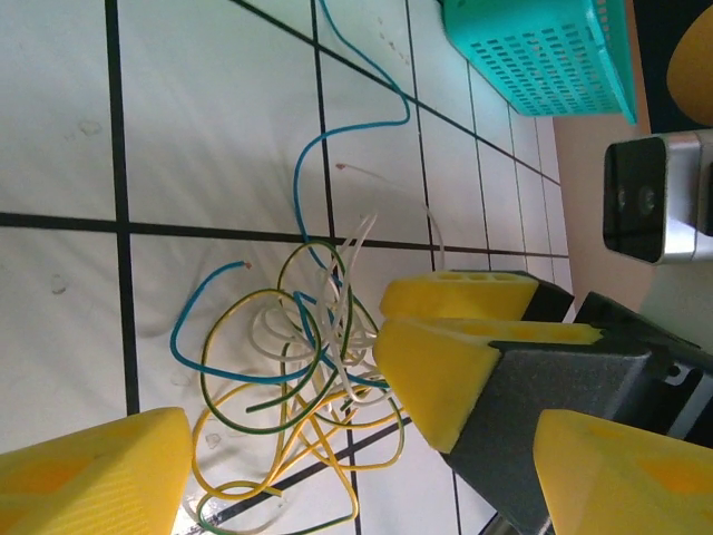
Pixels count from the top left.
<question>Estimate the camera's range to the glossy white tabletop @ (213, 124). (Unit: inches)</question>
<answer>6.6 inches</answer>
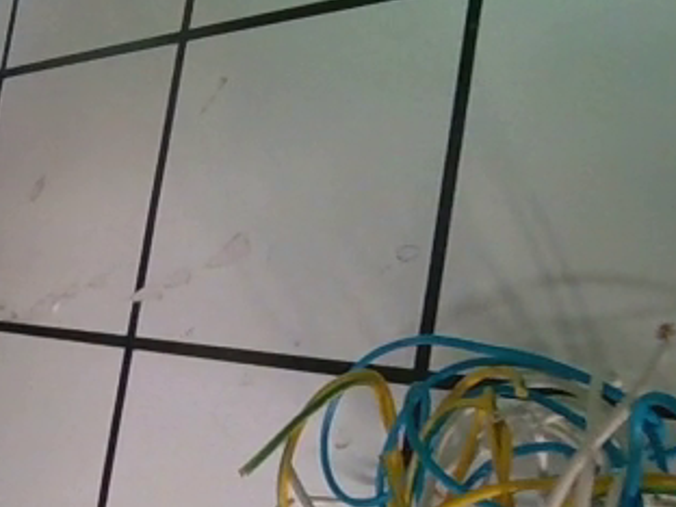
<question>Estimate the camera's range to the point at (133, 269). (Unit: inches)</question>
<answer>10.5 inches</answer>
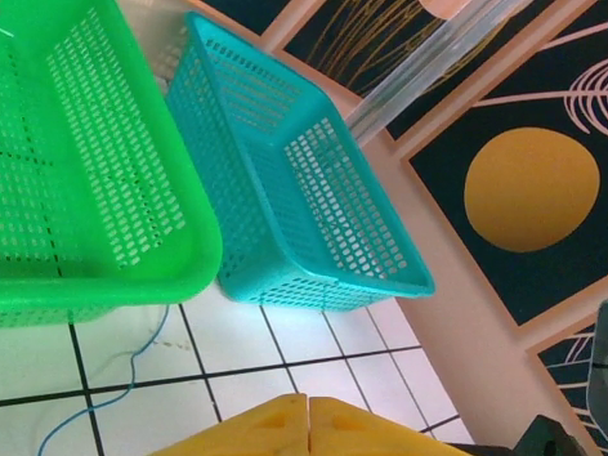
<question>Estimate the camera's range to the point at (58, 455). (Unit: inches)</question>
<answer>11.3 inches</answer>
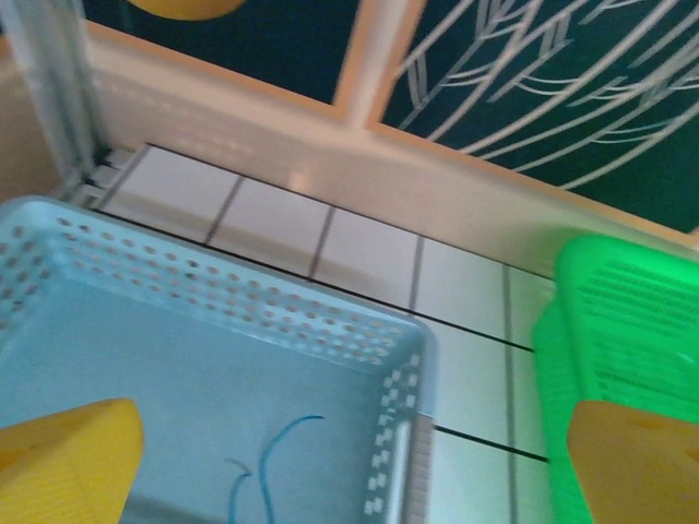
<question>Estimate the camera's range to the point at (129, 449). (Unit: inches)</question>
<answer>3.5 inches</answer>
